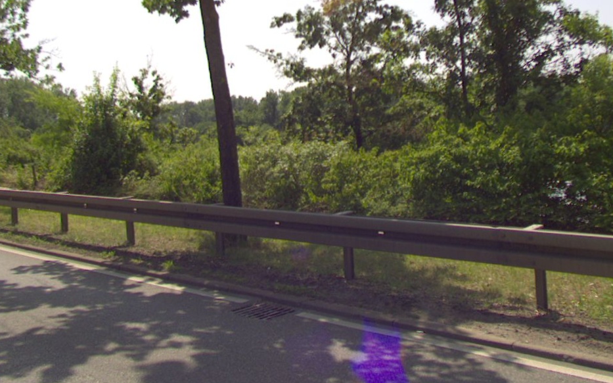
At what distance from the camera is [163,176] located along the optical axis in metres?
16.9

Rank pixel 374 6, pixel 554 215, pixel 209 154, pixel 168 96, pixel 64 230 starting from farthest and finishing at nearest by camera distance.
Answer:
pixel 168 96 > pixel 374 6 > pixel 209 154 > pixel 64 230 > pixel 554 215

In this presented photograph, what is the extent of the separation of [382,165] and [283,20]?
8.40 m

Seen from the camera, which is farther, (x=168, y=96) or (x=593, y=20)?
(x=168, y=96)

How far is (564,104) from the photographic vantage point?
10263 mm

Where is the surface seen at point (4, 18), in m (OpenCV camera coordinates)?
(-7.22, -4.02, 15.09)

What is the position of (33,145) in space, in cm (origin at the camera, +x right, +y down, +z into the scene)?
(-1025, -168, 2406)

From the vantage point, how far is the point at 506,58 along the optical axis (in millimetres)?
11765

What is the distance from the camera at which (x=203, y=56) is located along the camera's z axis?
844cm

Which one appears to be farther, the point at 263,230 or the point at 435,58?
the point at 435,58

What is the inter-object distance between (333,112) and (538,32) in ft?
26.2

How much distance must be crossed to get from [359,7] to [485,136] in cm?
975

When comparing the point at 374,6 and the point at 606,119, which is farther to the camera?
the point at 374,6

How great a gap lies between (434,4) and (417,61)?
1.51 m

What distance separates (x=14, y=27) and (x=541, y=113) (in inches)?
558

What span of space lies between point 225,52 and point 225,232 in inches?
103

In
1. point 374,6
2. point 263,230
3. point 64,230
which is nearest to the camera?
point 263,230

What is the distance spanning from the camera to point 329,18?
18.3 m

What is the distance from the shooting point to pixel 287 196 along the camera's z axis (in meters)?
12.4

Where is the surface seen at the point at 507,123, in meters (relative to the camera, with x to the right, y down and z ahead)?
(3.59, -1.19, 11.88)

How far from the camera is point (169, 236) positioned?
10.2 metres

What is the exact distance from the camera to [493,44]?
12.0m

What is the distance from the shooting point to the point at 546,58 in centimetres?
1196
